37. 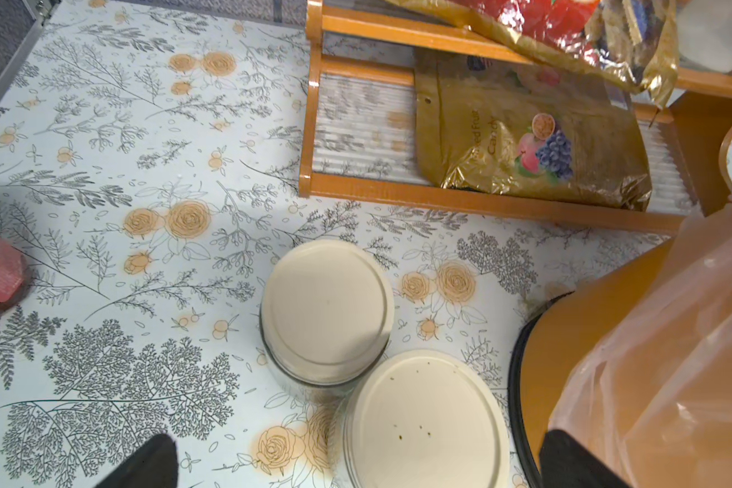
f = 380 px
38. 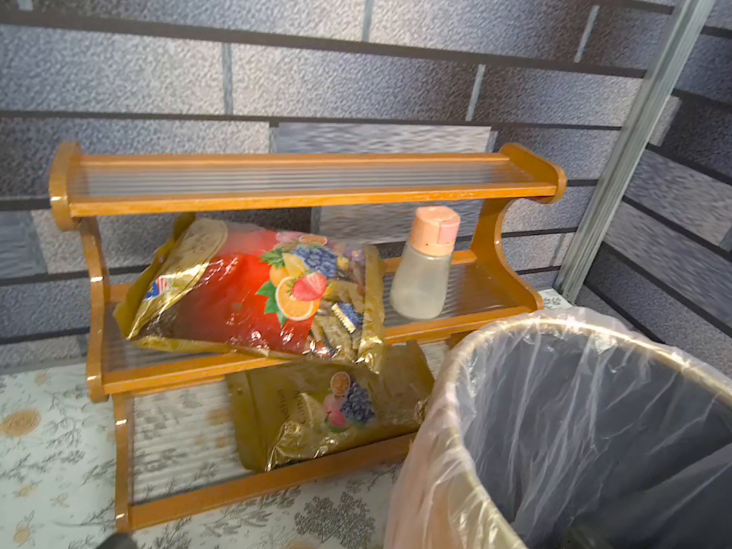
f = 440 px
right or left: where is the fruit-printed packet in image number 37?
right
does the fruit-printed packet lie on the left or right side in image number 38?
left
